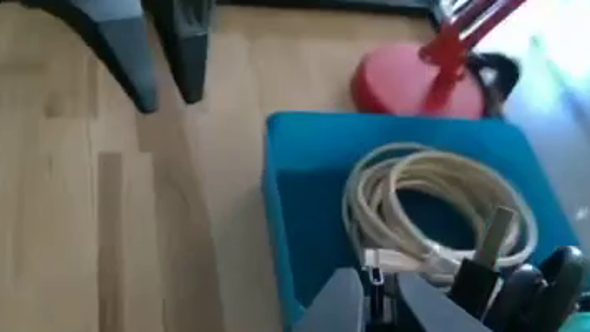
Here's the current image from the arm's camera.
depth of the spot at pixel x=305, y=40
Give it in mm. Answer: 634 mm
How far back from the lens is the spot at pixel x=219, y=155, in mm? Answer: 498 mm
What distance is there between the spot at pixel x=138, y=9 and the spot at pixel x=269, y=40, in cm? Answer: 32.7 cm
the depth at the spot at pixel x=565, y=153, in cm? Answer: 202.3 cm
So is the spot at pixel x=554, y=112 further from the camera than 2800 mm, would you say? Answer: No
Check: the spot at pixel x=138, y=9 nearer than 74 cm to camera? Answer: Yes
